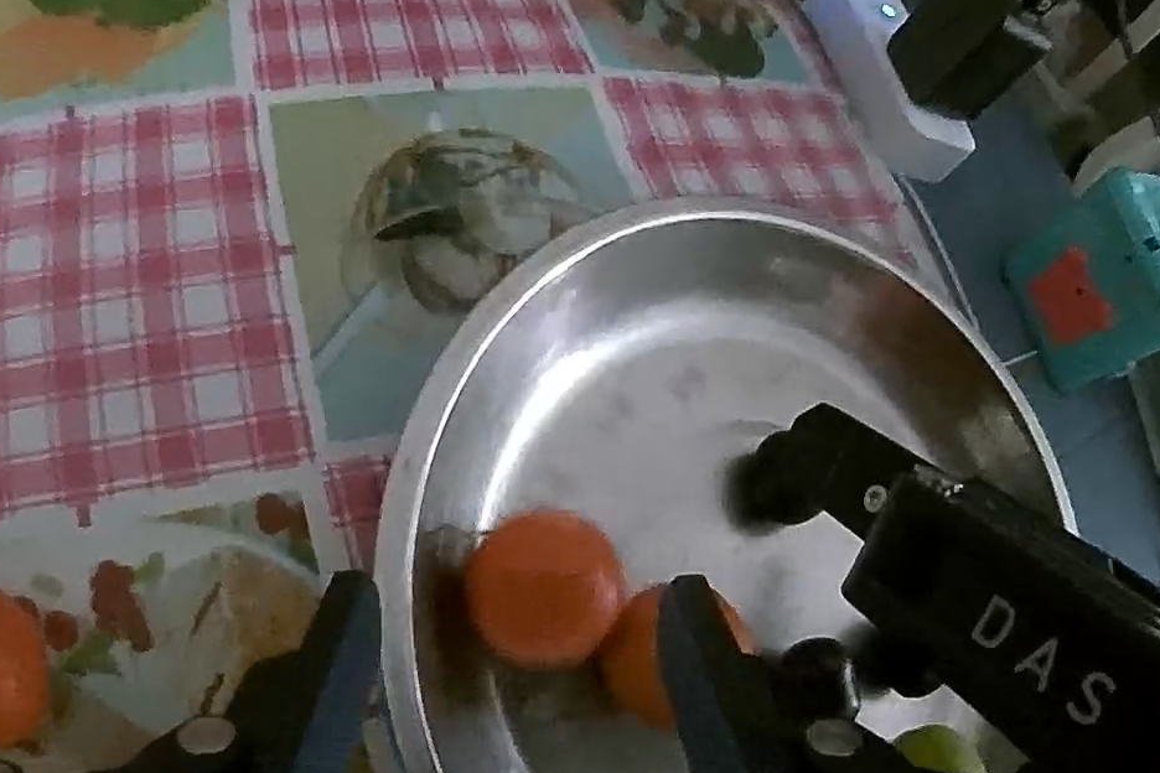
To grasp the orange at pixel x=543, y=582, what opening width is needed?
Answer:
~3.4 cm
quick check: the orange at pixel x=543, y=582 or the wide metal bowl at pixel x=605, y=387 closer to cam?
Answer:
The orange
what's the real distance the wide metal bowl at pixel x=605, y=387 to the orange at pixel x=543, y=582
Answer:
~6.8 cm
